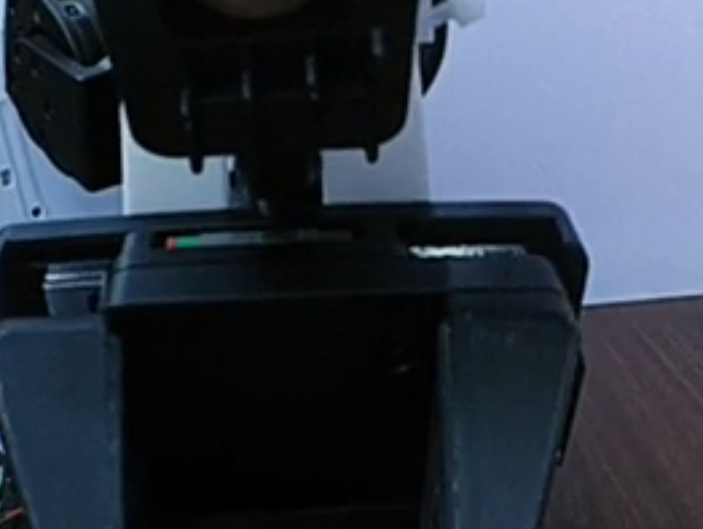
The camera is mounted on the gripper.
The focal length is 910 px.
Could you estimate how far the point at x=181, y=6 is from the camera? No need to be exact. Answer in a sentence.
The camera sees the point at x=181, y=6 at a depth of 104 mm.

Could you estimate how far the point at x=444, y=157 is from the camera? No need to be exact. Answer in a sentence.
The camera sees the point at x=444, y=157 at a depth of 740 mm.

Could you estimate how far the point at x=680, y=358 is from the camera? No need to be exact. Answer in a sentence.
The camera sees the point at x=680, y=358 at a depth of 675 mm.

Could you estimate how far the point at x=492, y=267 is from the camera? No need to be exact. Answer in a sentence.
The camera sees the point at x=492, y=267 at a depth of 142 mm.

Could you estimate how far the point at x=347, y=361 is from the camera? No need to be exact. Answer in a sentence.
The camera sees the point at x=347, y=361 at a depth of 141 mm.

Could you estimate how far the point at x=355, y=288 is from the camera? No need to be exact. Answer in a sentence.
The camera sees the point at x=355, y=288 at a depth of 134 mm.

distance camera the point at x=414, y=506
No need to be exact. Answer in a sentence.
The distance from the camera to the point at x=414, y=506 is 161 mm.

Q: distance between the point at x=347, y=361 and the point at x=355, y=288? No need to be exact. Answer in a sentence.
In the real scene, the point at x=347, y=361 and the point at x=355, y=288 are separated by 13 mm, point to point.

